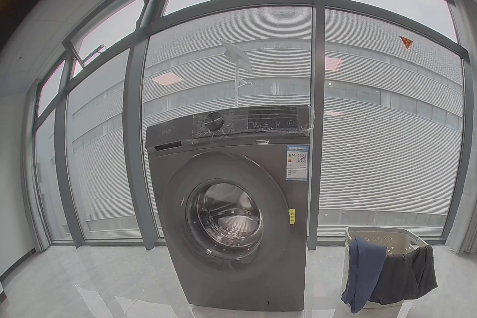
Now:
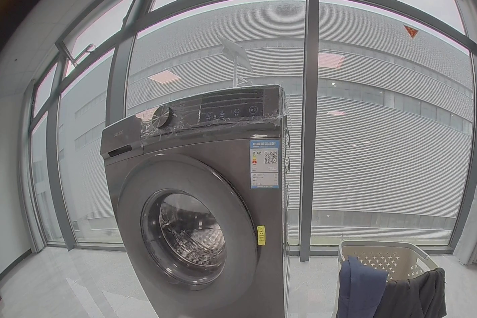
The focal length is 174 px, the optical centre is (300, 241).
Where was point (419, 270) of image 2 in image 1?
[412, 248]
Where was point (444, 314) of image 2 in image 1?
[435, 285]
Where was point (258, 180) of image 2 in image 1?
[292, 174]
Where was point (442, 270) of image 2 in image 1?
[430, 247]
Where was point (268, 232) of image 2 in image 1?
[297, 213]
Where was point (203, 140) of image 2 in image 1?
[250, 143]
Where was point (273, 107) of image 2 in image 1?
[304, 122]
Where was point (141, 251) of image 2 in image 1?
[182, 233]
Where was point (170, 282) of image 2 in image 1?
[206, 260]
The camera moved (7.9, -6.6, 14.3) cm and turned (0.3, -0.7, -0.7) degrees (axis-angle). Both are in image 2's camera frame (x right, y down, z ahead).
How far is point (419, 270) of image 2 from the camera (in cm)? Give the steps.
In image 1: (412, 248)
Lens distortion: too large to triangulate
Depth by eye: about 65.5 cm
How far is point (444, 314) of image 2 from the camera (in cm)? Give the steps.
In image 1: (435, 285)
Lens distortion: too large to triangulate
Depth by eye: about 53.7 cm
